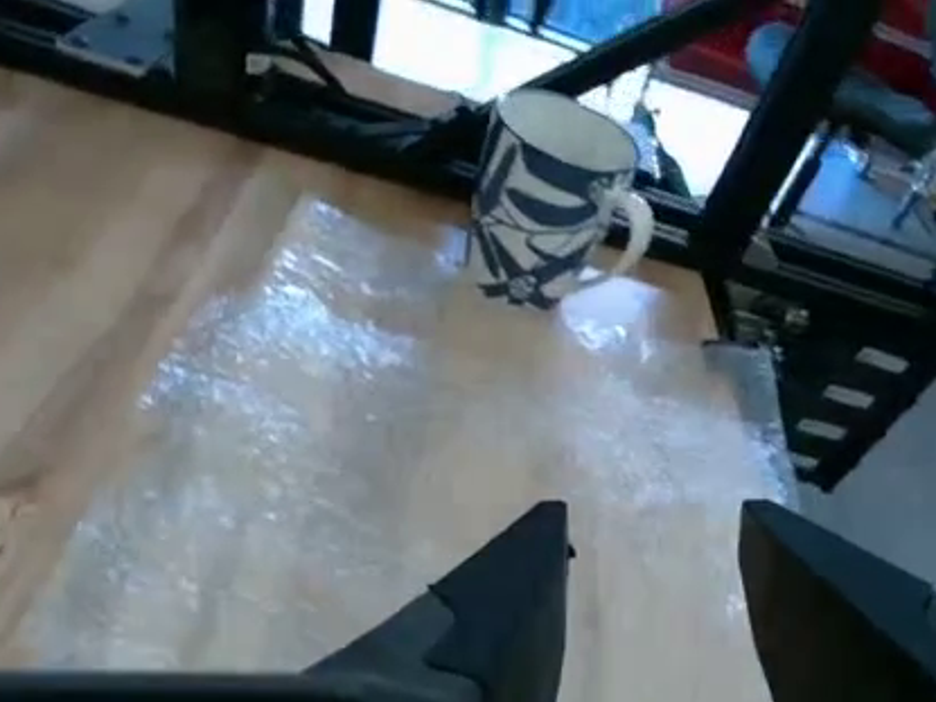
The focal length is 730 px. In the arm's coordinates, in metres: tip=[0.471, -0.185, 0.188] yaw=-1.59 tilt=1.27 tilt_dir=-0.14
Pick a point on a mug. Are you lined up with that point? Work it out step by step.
Mug: at (551, 204)
Spot straight below the gripper: below the picture
Error right in the picture ~ 0.006 m
Error up in the picture ~ 0.285 m
Picture right, in the arm's axes = (cos(yaw), sin(yaw)) = (cos(-1.59), sin(-1.59)) = (-0.019, -1.000)
Picture up, in the arm's axes = (-sin(yaw), cos(yaw)) = (1.000, -0.019)
Move = error right * picture right + error up * picture up = 0.006 * (-0.019, -1.000) + 0.285 * (1.000, -0.019) = (0.285, -0.011) m
New position = tip + move = (0.471, -0.185) + (0.285, -0.011) = (0.756, -0.196) m
Distance to move = sqrt(0.285**2 + (-0.011)**2) = 0.285 m
Lined up (within 0.02 m)? 0.285 >= 0.02, so no
